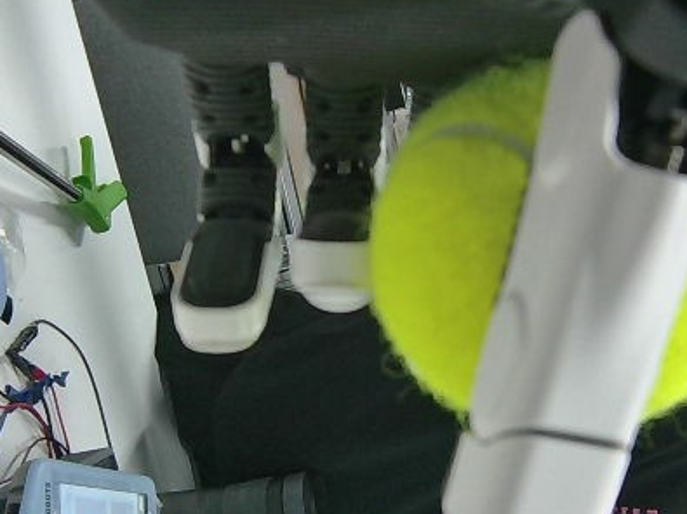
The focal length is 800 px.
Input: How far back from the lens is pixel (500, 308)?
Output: 8.9 centimeters.
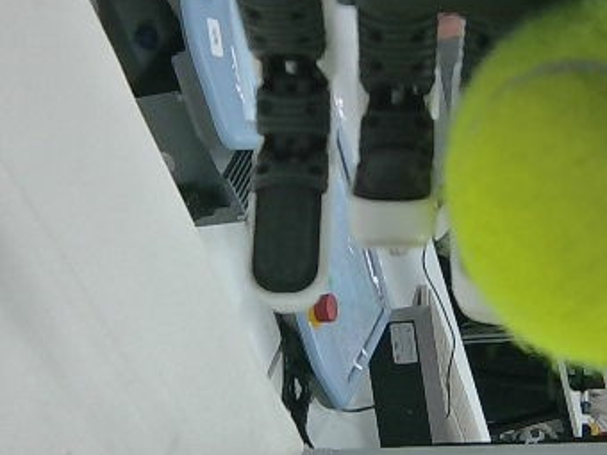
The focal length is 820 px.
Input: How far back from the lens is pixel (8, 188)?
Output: 40.4 centimeters.
